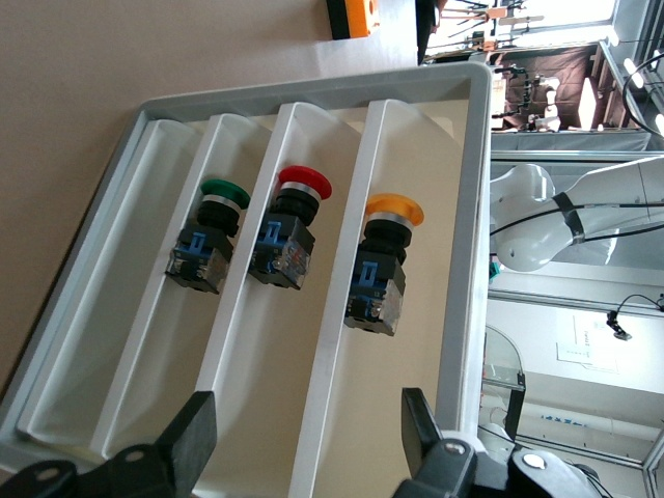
Estimate the gripper-frame move that brings the fingertips to the red button near (x=291, y=233). (Unit: centimeters) Just the number. Count left and down and forward as positive.
[1.7, -6.7, 9.0]
how to center the jaws on the green button near (x=210, y=242)? left or right, up or down, how much
(Unit: centimeters) Just the number. Count left and down as positive.
[7.5, -6.0]
How far must the end effector move forward until its tips are level with the green button near (x=210, y=242), in centimeters? Just the number.
11.5
